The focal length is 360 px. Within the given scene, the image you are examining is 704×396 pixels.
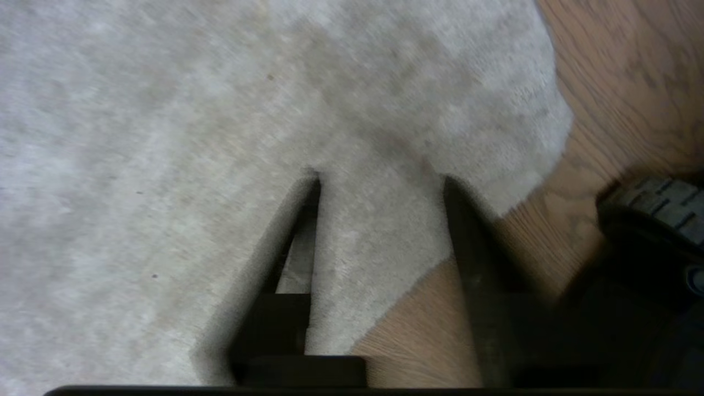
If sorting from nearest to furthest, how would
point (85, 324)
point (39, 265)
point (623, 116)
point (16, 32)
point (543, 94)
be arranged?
point (16, 32) < point (39, 265) < point (85, 324) < point (543, 94) < point (623, 116)

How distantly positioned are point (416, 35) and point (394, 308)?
31.3 cm

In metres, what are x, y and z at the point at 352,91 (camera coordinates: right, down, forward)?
(0.000, -0.103, 0.332)

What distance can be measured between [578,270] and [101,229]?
59.5cm

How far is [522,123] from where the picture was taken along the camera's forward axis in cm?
38.8

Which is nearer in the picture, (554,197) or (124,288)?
(124,288)

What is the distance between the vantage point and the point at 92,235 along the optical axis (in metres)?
0.317

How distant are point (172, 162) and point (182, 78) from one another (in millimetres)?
72

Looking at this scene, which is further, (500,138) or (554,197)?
(554,197)

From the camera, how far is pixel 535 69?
372 millimetres

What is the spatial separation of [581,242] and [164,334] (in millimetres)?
543

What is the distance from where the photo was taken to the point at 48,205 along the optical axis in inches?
11.79

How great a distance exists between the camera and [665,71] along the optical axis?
43.4 centimetres

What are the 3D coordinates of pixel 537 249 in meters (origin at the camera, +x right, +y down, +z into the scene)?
(0.251, 0.065, 0.483)

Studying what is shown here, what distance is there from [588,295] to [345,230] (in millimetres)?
343

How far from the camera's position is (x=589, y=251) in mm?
512

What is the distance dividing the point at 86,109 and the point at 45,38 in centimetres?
5.3

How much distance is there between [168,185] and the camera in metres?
0.319

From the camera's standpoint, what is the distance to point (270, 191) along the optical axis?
34.6cm

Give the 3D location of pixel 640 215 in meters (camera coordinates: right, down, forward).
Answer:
(0.321, 0.014, 0.395)

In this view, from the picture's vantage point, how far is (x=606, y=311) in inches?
16.77

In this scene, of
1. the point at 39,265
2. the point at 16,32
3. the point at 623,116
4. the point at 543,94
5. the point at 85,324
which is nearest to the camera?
the point at 16,32
